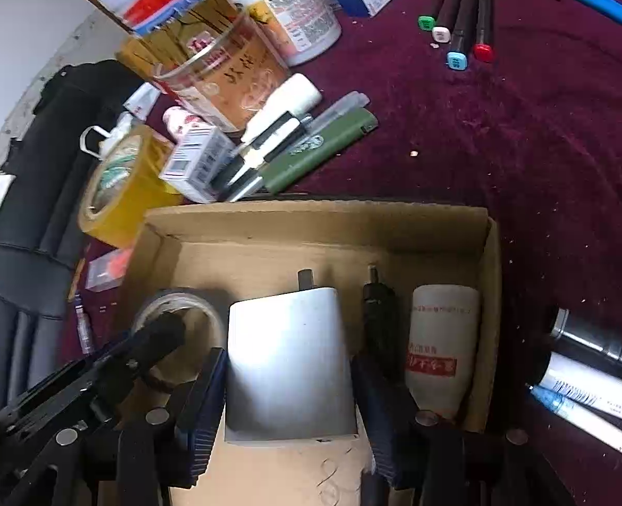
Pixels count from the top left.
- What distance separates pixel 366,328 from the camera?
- 0.132 m
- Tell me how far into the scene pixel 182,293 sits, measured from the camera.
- 0.174 m
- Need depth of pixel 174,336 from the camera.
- 0.149 m
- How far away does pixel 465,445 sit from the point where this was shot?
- 0.065 m
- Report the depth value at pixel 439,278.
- 0.135 m
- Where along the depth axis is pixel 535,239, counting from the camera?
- 0.122 m
